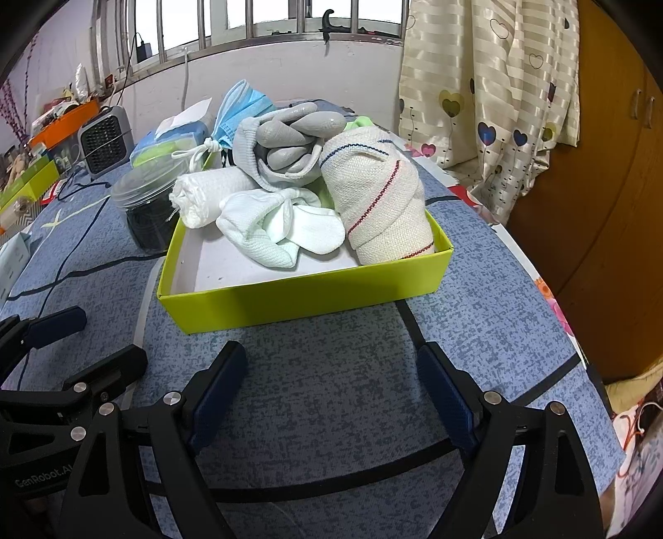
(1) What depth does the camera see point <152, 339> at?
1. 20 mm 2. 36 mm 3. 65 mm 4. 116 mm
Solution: 4
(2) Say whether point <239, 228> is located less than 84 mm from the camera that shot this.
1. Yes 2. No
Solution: 2
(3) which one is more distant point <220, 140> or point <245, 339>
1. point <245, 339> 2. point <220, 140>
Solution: 2
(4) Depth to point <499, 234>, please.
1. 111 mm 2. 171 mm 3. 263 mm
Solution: 2
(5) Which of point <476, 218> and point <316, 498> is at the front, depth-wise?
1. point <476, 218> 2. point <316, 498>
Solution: 2
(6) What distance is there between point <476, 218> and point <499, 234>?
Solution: 24 mm
